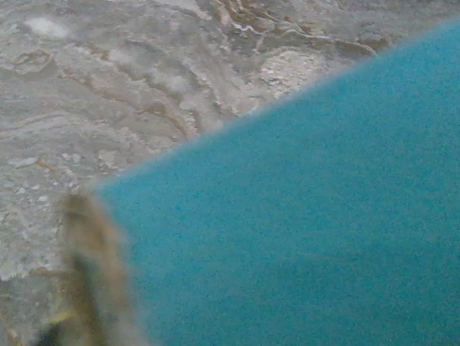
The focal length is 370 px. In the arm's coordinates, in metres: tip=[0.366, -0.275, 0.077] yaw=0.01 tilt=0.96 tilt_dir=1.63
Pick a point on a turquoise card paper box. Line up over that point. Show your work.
Turquoise card paper box: at (336, 227)
Where the gripper would land: (236, 297)
Gap right in the picture ≈ 0.040 m
Gap up in the picture ≈ 0.025 m
Picture right, in the arm's axes = (cos(yaw), sin(yaw)) = (cos(0.01), sin(0.01)) = (1.000, 0.010)
Picture up, in the arm's axes = (-sin(yaw), cos(yaw)) = (-0.010, 1.000)
Move = gap right × picture right + gap up × picture up = 0.040 × (1.000, 0.010) + 0.025 × (-0.010, 1.000) = (0.040, 0.025) m
Target = tip + move = (0.366, -0.275) + (0.040, 0.025) = (0.406, -0.250) m
Length of the move = √(0.040² + 0.025²) = 0.047 m
Lined up to begin with (within 0.02 m)? 0.047 ≥ 0.02, so no
